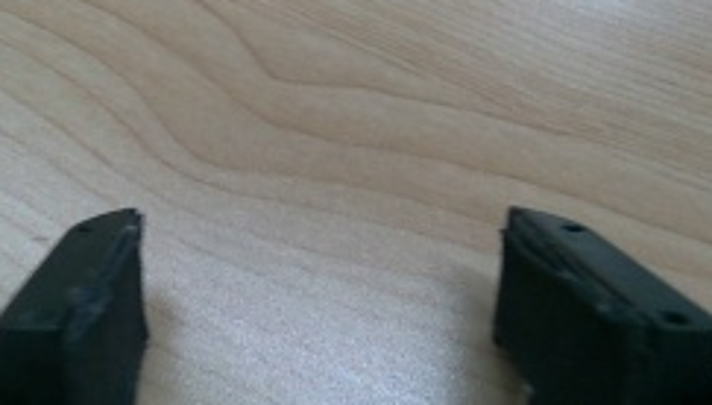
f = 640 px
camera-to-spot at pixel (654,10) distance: 0.156 m
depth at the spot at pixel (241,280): 0.112 m
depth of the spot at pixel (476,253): 0.120 m
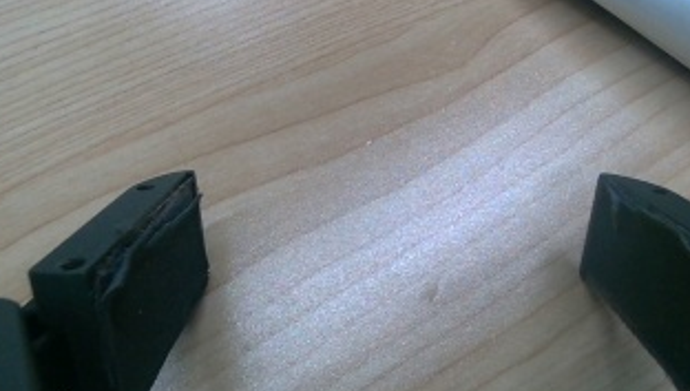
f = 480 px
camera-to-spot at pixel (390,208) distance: 0.109 m
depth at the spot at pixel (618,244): 0.079 m
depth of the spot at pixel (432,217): 0.108 m
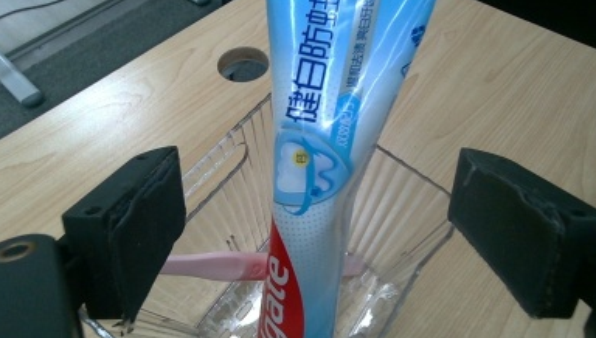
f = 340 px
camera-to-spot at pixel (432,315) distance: 0.205 m
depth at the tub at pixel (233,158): 0.142 m
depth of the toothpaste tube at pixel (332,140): 0.109 m
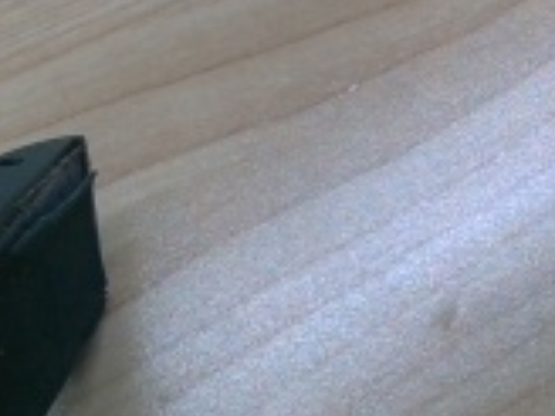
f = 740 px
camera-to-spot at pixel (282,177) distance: 0.111 m
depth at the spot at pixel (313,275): 0.105 m
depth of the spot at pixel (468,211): 0.107 m
